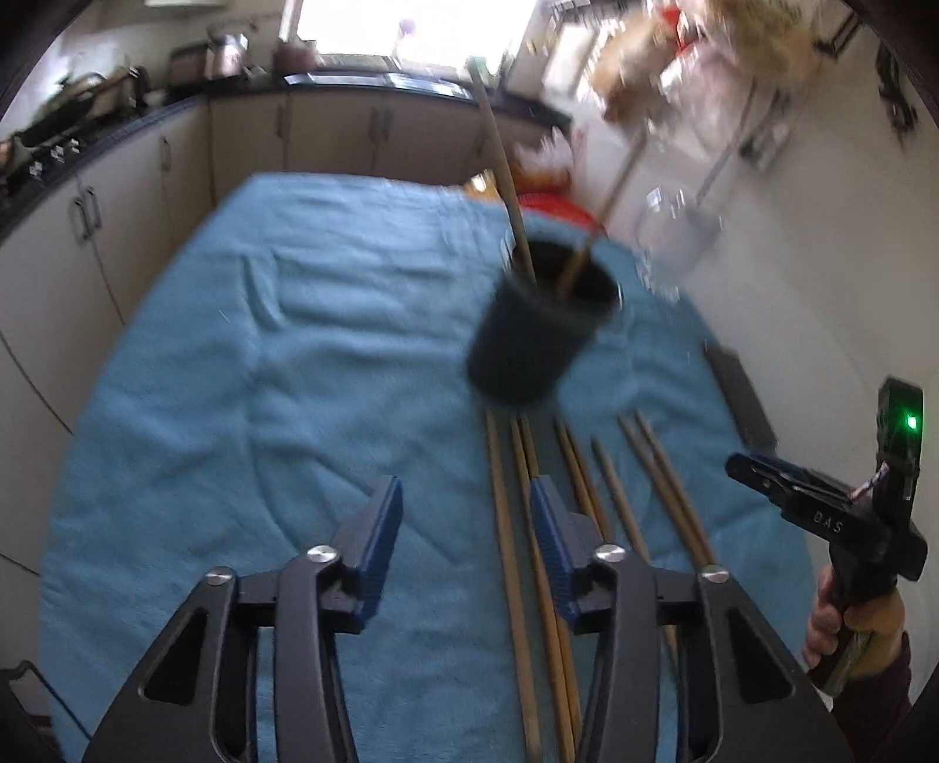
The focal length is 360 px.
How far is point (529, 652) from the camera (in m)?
0.158
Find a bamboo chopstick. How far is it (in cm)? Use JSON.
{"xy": [503, 523], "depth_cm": 20.4}
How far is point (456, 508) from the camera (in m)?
0.205
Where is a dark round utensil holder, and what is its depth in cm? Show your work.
Pixel: (529, 337)
Edges: (495, 291), (574, 357)
Size in the image = sqrt((574 - 495)**2 + (357 - 291)**2) = 103 px
True size ~ 6.5 cm
Distance from the camera = focal length * true size / size in the image = 360 * 6.5 / 103 = 22.7 cm
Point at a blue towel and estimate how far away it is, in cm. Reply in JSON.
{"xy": [288, 367], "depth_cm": 22.8}
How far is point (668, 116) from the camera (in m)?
0.604
